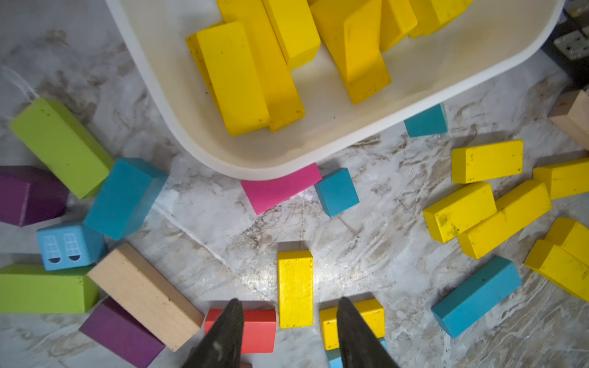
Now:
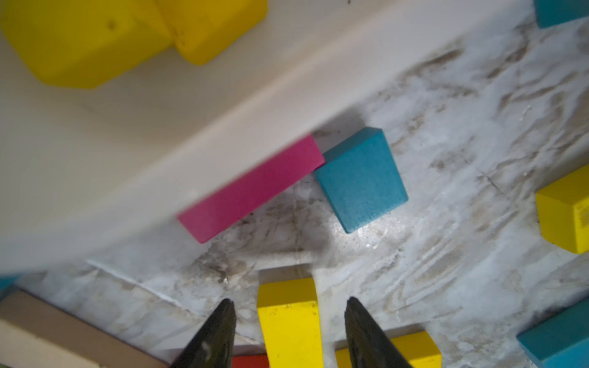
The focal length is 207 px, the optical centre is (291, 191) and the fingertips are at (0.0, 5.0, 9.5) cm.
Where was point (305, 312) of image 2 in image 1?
[305, 265]
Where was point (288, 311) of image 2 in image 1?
[296, 263]
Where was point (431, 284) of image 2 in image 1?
[376, 262]
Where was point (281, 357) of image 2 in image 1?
[288, 299]
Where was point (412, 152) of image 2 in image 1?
[362, 182]
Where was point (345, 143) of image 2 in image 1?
[331, 173]
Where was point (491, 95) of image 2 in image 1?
[395, 161]
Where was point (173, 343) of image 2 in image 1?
[212, 295]
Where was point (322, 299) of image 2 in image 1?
[314, 265]
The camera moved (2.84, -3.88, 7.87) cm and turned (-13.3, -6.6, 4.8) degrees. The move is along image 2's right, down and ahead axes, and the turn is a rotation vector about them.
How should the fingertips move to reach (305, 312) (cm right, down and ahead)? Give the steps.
Same point in image 1: (305, 265)
Lens distortion: small
Corrected for the turn = (305, 265) rotated by (13.3, 6.6, -4.8) degrees = (332, 213)
Disparity in y = 213 − 312 = -99 px
Pixels from centre = 213 − 191 = 22 px
Depth = (focal length × move down − pixels from centre × move ahead) ÷ disparity = (207 × (-3.88) − 22 × 7.87) ÷ (-99) = (-803.16 − 173.14) ÷ (-99) = -976.3 ÷ (-99) = 9.9 cm
Right of the camera ≈ 0.7 cm
Down from the camera ≈ 5.4 cm
From the fingertips = (right, down, depth) − fingertips = (0.7, 5.4, 9.9) − (0.0, 5.0, 9.5) = (0.7, 0.4, 0.4) cm
Would closing now pinch that exact spot? yes
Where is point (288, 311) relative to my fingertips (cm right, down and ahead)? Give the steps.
Same point in image 1: (296, 263)
Lens distortion: small
Corrected for the turn = (296, 263) rotated by (13.3, 6.6, -4.8) degrees = (323, 211)
Disparity in y = 211 − 311 = -100 px
Pixels from centre = 211 − 191 = 20 px
Depth = (focal length × move down − pixels from centre × move ahead) ÷ disparity = (207 × (-3.88) − 20 × 7.87) ÷ (-100) = (-803.16 − 157.4) ÷ (-100) = -960.56 ÷ (-100) = 9.6 cm
Right of the camera ≈ -0.1 cm
Down from the camera ≈ 5.2 cm
From the fingertips = (right, down, depth) − fingertips = (-0.1, 5.2, 9.6) − (0.0, 5.0, 9.5) = (-0.1, 0.2, 0.1) cm
Would closing now pinch that exact spot? yes
